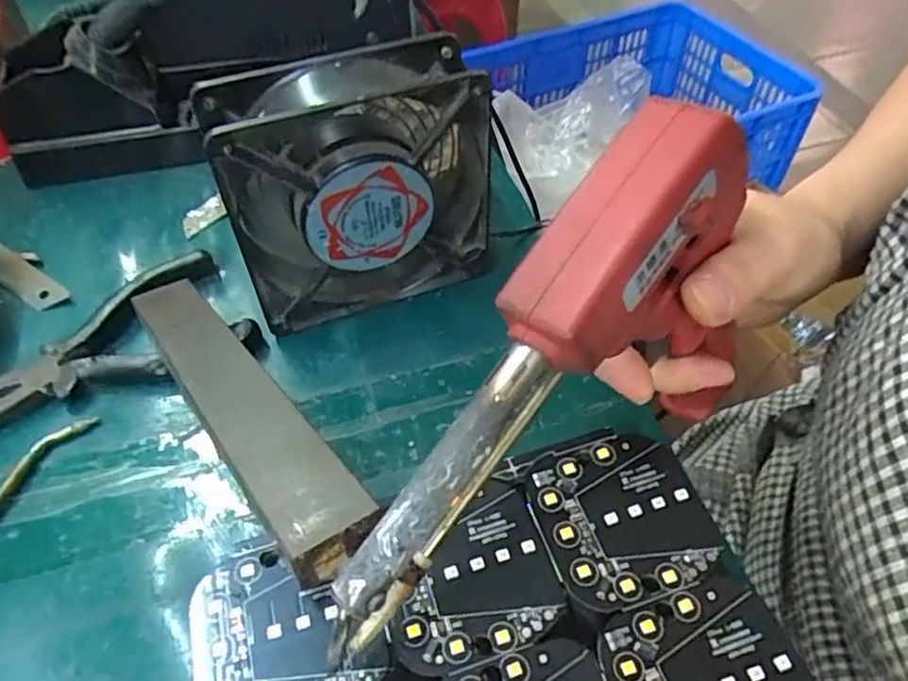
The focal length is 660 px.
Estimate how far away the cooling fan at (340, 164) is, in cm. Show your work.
Edge pixels: (210, 167), (490, 82)
True span ~ 14.0 cm
Apparent span = sqrt((490 - 210)**2 + (167 - 82)**2) = 293 px
Distance = focal length * true span / apparent span = 660 * 14.0 / 293 = 31.5 cm
